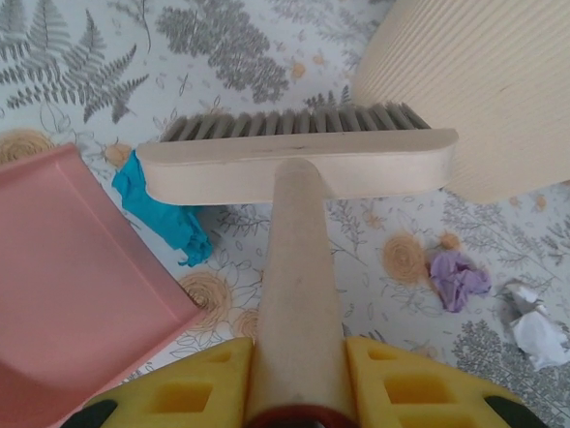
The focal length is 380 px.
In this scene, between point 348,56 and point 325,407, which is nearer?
point 325,407

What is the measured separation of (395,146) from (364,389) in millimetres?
123

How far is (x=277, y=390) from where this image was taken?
0.073 metres

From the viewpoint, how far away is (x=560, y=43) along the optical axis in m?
0.197

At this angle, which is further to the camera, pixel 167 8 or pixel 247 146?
pixel 167 8

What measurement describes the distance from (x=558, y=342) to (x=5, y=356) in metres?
0.392

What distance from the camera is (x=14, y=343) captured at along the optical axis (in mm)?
214

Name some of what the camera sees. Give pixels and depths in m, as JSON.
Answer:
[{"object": "white scrap", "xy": [538, 333], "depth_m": 0.304}, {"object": "cream ribbed waste bin", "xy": [495, 76], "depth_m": 0.235}, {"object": "brush", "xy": [296, 158], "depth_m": 0.169}, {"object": "lilac scrap", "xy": [458, 279], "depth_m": 0.310}]

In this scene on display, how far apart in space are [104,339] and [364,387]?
0.207m

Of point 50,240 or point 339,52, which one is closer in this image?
point 50,240

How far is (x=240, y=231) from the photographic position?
280mm

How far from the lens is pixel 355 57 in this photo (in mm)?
375

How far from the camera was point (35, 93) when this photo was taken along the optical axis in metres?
0.261

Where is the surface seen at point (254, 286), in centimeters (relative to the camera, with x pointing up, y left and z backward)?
(-5.1, 2.2, -27.1)

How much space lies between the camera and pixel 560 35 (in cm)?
19.5

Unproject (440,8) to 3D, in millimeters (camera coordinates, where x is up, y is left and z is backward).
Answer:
(132, -100, -236)

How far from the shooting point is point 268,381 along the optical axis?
76mm

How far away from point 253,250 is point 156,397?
0.682ft
